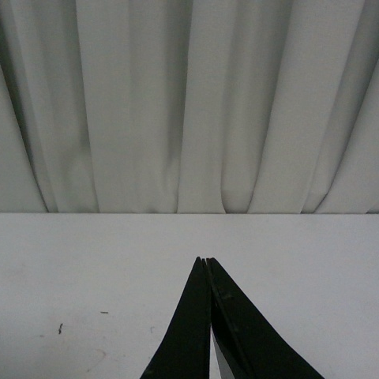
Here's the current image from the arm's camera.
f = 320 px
Pixel column 117, row 175 is at a depth of 51.7 centimetres.
Pixel column 215, row 81 is at a depth of 41.9 centimetres.
Pixel column 169, row 253 is at a depth of 49.7 centimetres.
Pixel column 343, row 138 is at a depth of 50.9 centimetres.
Pixel column 131, row 28 is at a depth of 38.3 centimetres.
Pixel column 4, row 38 is at a depth of 41.0 centimetres.
